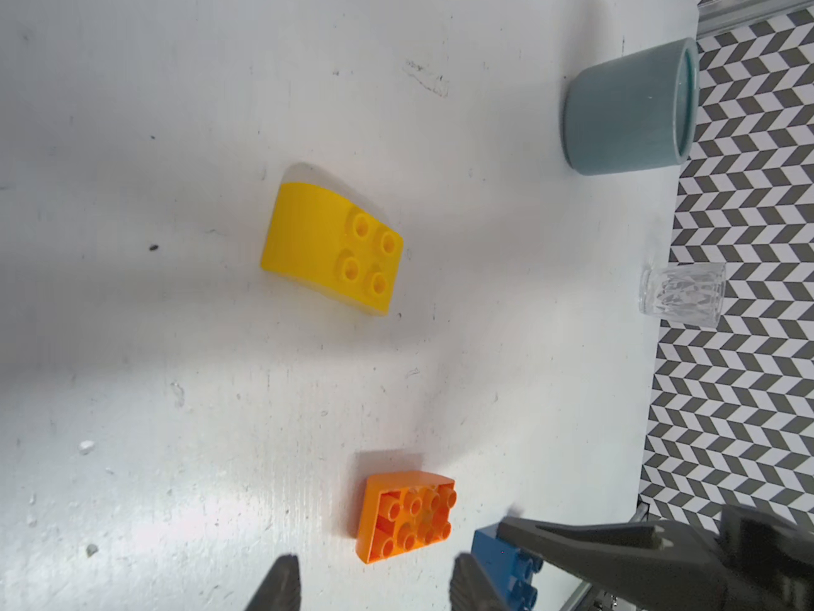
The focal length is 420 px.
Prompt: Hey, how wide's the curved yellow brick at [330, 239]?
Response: 3.5 cm.

